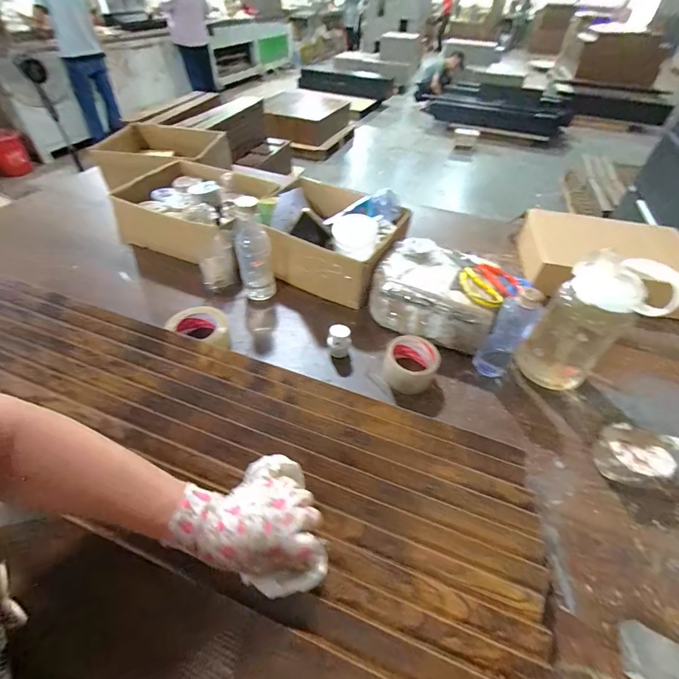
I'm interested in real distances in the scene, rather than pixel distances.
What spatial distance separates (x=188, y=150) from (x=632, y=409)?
137.4cm

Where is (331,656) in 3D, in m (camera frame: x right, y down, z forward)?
(-0.008, 0.300, 0.319)

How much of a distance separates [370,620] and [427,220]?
3.132 ft

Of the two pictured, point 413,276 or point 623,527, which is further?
point 413,276

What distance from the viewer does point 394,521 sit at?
0.399 meters

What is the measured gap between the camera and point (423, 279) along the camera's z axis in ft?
2.079

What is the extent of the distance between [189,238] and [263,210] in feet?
0.591

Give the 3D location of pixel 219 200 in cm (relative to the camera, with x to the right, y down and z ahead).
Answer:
(-28.4, -32.9, 79.8)

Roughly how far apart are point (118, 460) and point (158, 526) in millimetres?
75

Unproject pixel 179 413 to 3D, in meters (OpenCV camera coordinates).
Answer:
(-0.226, 0.104, 0.475)

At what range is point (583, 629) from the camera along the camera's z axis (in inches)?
15.00

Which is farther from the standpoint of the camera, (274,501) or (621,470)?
(621,470)

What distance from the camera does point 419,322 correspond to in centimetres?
64.1

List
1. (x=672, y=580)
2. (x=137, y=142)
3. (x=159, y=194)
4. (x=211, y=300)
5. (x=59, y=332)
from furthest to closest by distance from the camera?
(x=137, y=142), (x=159, y=194), (x=211, y=300), (x=59, y=332), (x=672, y=580)

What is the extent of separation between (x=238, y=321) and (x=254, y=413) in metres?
0.261

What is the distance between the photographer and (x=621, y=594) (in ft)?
1.331

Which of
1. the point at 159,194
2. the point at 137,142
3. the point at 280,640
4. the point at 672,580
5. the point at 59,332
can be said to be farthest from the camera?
the point at 137,142

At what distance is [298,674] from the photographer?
1.041 ft

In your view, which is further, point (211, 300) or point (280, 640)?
point (211, 300)

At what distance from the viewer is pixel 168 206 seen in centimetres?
81.5

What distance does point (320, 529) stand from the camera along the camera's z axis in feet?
1.263

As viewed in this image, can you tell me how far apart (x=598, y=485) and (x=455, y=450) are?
9.00 inches

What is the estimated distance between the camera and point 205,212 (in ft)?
2.543
